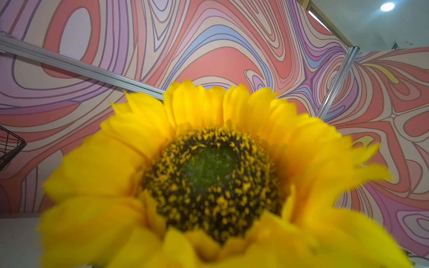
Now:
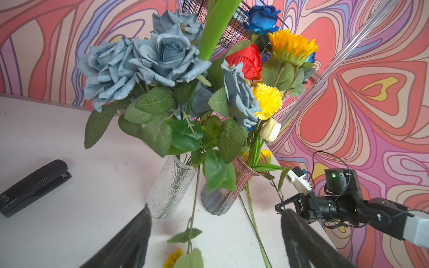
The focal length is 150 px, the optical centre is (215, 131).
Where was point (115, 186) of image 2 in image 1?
out of view
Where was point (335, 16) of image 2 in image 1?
[299, 96]
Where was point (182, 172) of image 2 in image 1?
out of view
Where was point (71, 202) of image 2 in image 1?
out of view
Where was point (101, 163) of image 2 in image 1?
out of view
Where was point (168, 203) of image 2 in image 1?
out of view
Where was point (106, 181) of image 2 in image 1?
out of view
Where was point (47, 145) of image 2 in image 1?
out of view
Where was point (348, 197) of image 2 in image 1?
out of view
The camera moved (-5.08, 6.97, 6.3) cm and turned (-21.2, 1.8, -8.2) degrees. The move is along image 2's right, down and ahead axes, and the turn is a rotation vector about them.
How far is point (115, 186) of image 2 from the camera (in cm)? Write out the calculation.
In image 1: out of view, so can't triangulate
Estimated depth ≈ 37.8 cm
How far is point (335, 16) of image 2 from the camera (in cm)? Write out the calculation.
In image 1: (299, 96)
Lens distortion: small, but non-square pixels can throw off triangulation
Estimated depth ≈ 62.2 cm
